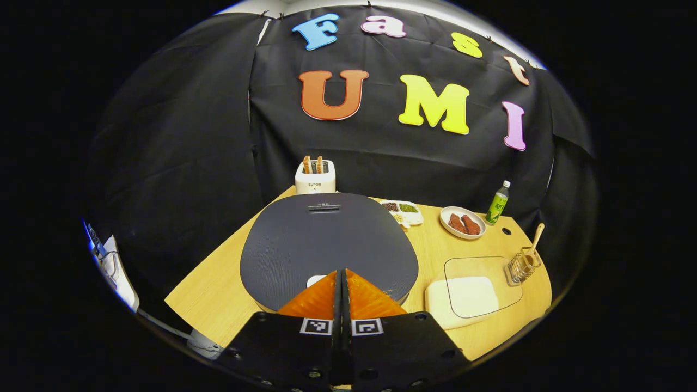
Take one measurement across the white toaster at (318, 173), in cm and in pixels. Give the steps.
Actual span ≈ 12.7 cm
Opposite edges: (295, 175), (335, 173)
Span in the image = √((335 − 295)² + (175 − 173)²) = 40 px
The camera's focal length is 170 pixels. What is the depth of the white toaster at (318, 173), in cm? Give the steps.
Depth = focal length × actual span ÷ span in the image = 170 × 12.7 ÷ 40 = 54.0 cm
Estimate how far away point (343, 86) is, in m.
0.620
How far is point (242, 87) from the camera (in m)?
0.551
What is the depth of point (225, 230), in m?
0.727
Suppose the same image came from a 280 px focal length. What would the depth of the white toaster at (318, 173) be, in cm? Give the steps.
Depth = focal length × actual span ÷ span in the image = 280 × 12.7 ÷ 40 = 88.9 cm
